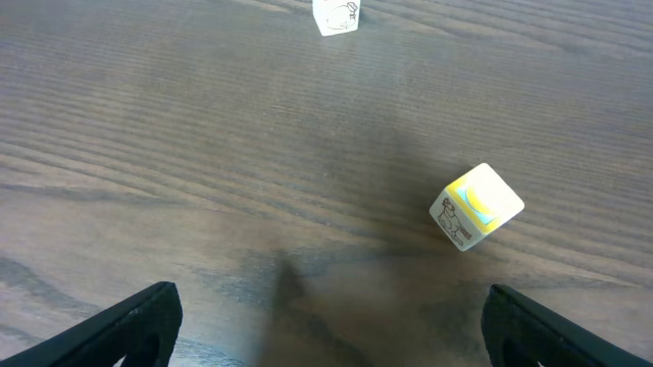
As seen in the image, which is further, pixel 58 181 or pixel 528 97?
pixel 528 97

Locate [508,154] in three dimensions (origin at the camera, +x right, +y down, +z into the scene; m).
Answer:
(0.117, -0.019, 0.214)

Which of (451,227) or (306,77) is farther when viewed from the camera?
(306,77)

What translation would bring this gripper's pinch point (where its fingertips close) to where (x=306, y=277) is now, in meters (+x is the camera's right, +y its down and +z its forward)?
(-0.011, 0.016, 0.082)

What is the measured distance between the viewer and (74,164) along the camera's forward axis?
0.206 meters

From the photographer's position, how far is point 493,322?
9.0 centimetres

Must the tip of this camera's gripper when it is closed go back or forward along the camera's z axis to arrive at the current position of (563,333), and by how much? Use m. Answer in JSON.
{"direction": "back", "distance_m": 0.030}

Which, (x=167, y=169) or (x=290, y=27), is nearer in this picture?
(x=167, y=169)

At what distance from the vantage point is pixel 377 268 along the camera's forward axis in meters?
0.180

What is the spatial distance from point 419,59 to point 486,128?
2.92 inches

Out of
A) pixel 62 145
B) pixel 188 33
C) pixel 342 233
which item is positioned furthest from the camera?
pixel 188 33

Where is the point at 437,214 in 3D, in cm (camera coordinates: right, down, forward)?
(6.1, 1.7, 18.7)

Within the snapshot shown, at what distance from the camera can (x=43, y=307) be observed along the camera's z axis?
169 mm

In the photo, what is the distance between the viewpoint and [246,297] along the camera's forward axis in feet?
0.566

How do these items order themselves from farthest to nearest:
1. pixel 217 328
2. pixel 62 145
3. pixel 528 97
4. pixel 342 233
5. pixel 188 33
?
pixel 188 33, pixel 528 97, pixel 62 145, pixel 342 233, pixel 217 328

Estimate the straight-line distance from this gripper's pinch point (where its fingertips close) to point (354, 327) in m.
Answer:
0.082

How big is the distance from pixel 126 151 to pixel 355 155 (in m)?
0.147

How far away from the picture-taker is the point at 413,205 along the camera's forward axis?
197mm

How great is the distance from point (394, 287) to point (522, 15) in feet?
0.844

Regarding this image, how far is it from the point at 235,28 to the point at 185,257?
18.5cm

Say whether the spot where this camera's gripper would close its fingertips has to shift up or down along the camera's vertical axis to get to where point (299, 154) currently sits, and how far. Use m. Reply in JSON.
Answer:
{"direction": "up", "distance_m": 0.053}

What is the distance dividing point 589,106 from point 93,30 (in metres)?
0.380

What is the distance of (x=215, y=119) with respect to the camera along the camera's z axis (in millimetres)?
223

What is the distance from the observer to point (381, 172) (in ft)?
0.678

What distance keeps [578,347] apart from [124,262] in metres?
0.198

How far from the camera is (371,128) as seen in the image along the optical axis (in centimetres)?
22.2

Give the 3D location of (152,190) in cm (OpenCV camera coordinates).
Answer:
(-10.6, 0.4, 19.9)
